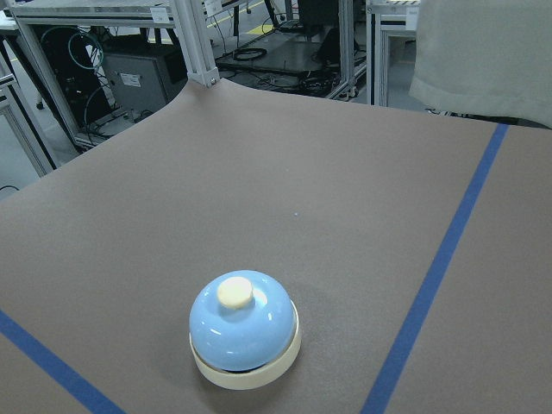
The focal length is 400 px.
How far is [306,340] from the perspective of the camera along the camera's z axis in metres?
0.24

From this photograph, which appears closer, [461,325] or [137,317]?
[461,325]

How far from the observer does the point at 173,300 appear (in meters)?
0.28

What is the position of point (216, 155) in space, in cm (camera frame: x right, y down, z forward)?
(-6.6, -5.8, 44.0)

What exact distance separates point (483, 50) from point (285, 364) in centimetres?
90.8

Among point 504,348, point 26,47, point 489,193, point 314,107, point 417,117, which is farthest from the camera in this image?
point 26,47

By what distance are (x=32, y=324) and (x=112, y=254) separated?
7.6 centimetres

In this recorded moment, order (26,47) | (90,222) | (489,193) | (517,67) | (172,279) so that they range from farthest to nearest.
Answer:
(26,47) → (517,67) → (90,222) → (489,193) → (172,279)

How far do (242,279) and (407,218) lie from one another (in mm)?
156

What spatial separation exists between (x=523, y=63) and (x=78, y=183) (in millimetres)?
903

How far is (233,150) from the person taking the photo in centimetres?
44.4

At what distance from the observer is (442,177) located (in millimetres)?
354

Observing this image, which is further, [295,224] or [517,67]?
[517,67]

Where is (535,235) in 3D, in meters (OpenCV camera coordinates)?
(0.184, 0.019, 0.283)

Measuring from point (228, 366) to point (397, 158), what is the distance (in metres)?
0.26

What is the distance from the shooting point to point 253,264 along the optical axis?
0.30 meters

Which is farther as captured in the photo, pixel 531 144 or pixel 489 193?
pixel 531 144

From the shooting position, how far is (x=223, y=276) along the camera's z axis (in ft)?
0.79

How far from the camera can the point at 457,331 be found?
0.23 meters

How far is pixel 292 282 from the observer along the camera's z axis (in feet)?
0.92

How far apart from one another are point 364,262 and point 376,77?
0.91m

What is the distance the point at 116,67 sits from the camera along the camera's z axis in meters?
2.09

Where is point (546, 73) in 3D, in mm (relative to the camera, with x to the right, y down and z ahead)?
(573, -286, 844)
